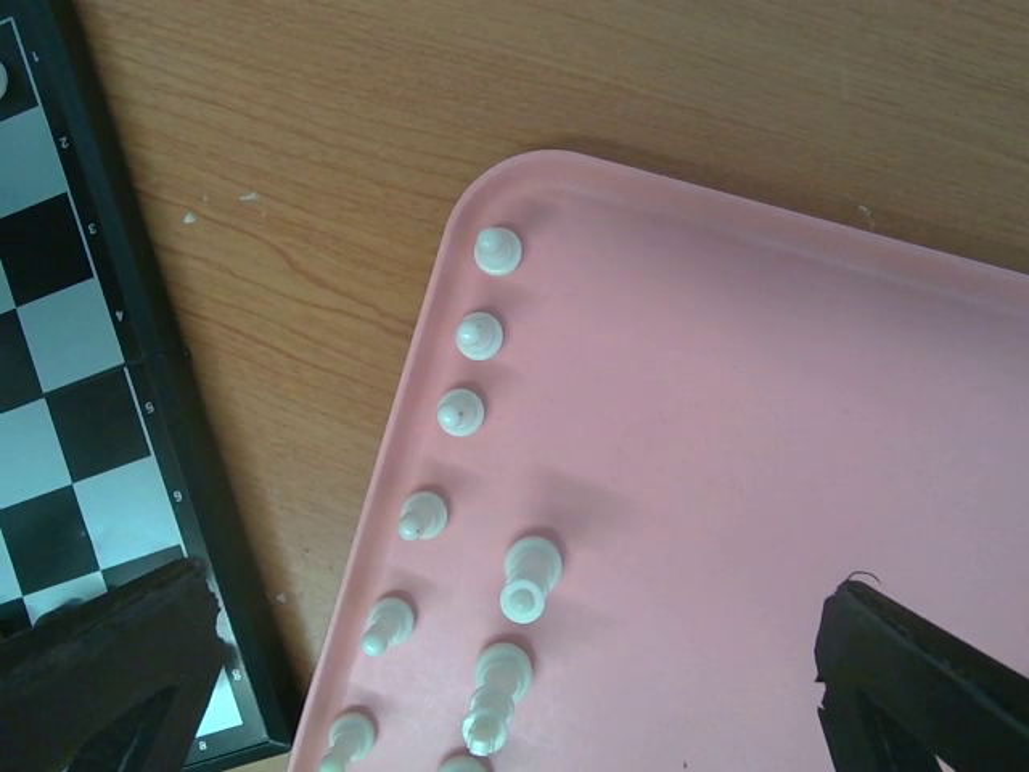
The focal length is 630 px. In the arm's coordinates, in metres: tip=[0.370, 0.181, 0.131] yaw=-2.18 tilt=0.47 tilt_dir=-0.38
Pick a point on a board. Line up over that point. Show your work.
Board: at (113, 478)
Where the gripper would land: (563, 489)
Gap right in the picture ≈ -0.153 m
Gap up in the picture ≈ 0.001 m
Picture right, in the arm's axes = (cos(yaw), sin(yaw)) = (cos(-2.18), sin(-2.18)) = (-0.572, -0.820)
Picture up, in the arm's axes = (-sin(yaw), cos(yaw)) = (0.820, -0.572)
Move = gap right · picture right + gap up · picture up = -0.153 · (-0.572, -0.820) + 0.001 · (0.820, -0.572) = (0.088, 0.125) m
Target = tip + move = (0.370, 0.181) + (0.088, 0.125) = (0.458, 0.306) m
Distance to move = √(0.088² + 0.125²) = 0.153 m
Already lined up (within 0.02 m)? 0.153 ≥ 0.02, so no
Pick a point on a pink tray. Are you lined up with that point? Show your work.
Pink tray: at (751, 402)
Where the gripper would land: (563, 489)
Gap right in the picture ≈ 0.061 m
Gap up in the picture ≈ 0.029 m
Picture right, in the arm's axes = (cos(yaw), sin(yaw)) = (cos(-2.18), sin(-2.18)) = (-0.572, -0.820)
Picture up, in the arm's axes = (-sin(yaw), cos(yaw)) = (0.820, -0.572)
Move = gap right · picture right + gap up · picture up = 0.061 · (-0.572, -0.820) + 0.029 · (0.820, -0.572) = (-0.011, -0.067) m
Target = tip + move = (0.370, 0.181) + (-0.011, -0.067) = (0.359, 0.114) m
Distance to move = √((-0.011)² + (-0.067)²) = 0.068 m
Lined up (within 0.02 m)? 0.068 ≥ 0.02, so no
